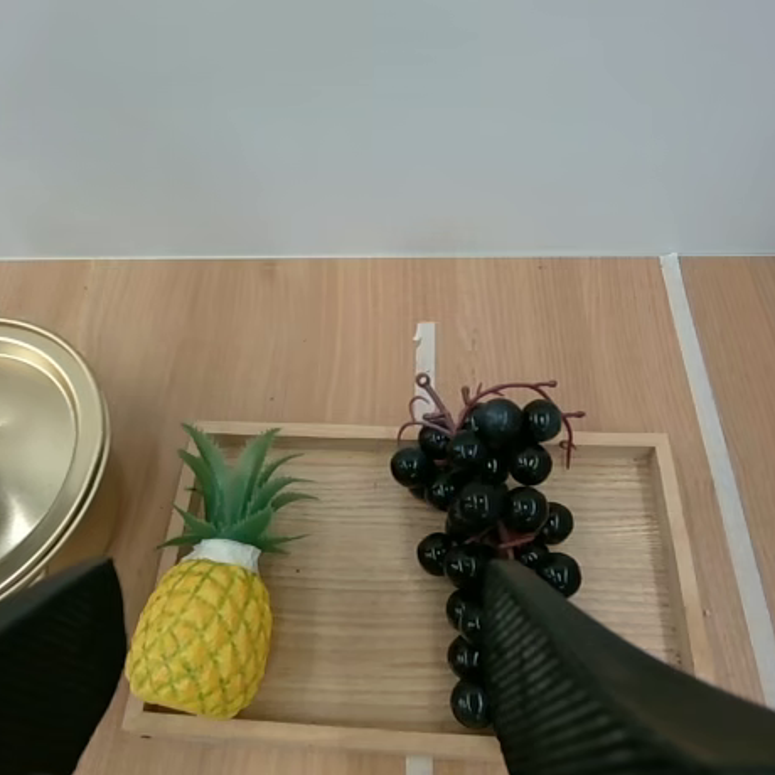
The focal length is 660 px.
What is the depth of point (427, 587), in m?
0.328
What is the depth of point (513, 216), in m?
0.420
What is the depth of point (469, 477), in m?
0.311
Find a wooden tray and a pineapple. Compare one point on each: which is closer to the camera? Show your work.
Wooden tray: pixel (359, 678), depth ≈ 30.7 cm
Pineapple: pixel (201, 639), depth ≈ 26.6 cm
Depths: 26.6 < 30.7
Closer to the camera: pineapple
